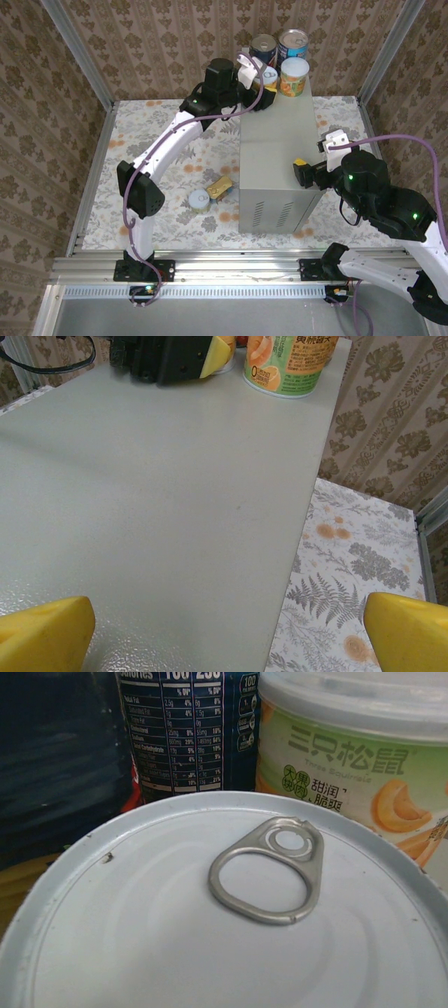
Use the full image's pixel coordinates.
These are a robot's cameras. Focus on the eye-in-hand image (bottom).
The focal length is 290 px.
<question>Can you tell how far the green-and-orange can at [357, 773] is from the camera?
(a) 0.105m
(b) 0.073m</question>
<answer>b</answer>
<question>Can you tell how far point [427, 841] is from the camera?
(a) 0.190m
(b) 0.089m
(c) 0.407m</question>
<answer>b</answer>
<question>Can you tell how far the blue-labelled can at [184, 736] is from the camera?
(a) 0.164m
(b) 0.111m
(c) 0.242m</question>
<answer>b</answer>
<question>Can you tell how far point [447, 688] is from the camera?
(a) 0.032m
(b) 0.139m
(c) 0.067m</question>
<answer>c</answer>
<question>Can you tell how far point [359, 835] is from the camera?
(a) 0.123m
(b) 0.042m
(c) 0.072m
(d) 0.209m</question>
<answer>c</answer>
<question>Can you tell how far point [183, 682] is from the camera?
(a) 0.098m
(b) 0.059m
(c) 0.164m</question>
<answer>a</answer>
